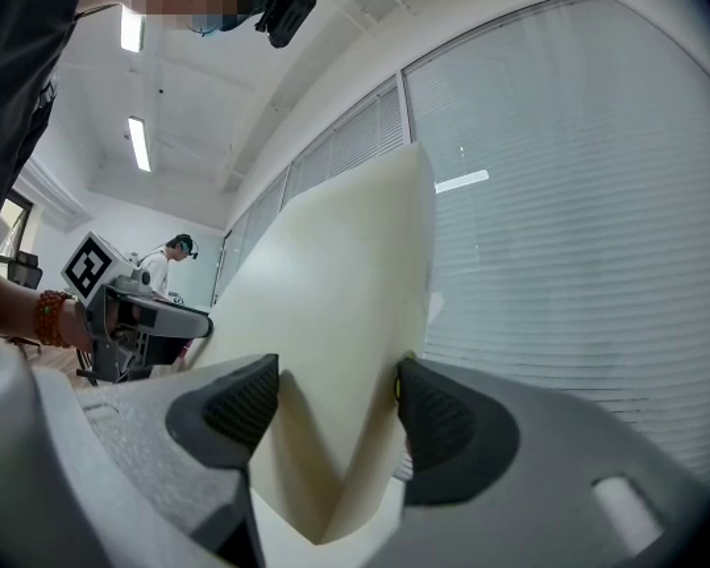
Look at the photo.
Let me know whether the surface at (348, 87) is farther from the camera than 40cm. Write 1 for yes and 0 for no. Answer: 1
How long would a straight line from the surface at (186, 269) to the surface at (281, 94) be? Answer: 379.0cm.
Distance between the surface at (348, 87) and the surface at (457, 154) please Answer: 119.7cm.
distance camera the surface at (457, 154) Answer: 52.3cm.
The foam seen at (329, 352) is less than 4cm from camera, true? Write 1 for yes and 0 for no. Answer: 0
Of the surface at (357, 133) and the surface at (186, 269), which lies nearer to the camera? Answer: The surface at (357, 133).
